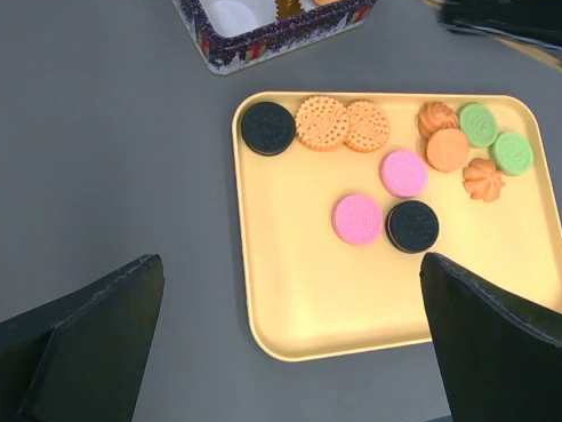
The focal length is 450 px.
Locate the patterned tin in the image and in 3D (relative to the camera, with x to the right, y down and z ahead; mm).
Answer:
(261, 41), at (-16, -137, 360)

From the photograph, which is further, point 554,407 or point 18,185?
point 18,185

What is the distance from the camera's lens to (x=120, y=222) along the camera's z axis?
34.3 centimetres

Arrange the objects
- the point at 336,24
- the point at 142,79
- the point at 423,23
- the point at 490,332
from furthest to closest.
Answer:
the point at 423,23
the point at 336,24
the point at 142,79
the point at 490,332

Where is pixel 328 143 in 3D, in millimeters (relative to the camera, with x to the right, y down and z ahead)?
(40, -57, 376)

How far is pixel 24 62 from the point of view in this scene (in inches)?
13.85

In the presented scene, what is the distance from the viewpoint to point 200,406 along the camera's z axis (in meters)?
0.329

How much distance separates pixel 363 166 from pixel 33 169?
268mm

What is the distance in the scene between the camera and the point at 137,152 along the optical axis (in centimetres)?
35.7

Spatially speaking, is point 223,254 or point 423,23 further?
point 423,23

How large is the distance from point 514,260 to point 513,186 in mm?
72

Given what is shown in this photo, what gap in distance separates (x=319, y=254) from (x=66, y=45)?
0.880ft

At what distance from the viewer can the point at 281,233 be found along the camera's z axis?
0.368m

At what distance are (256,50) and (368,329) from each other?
9.85 inches

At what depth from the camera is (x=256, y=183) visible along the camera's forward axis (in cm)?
37.2

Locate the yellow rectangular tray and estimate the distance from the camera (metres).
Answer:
(295, 321), 0.356 metres

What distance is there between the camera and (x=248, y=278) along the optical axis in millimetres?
343

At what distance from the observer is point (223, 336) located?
0.343m

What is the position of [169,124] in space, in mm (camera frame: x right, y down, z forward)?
(-92, -71, 368)
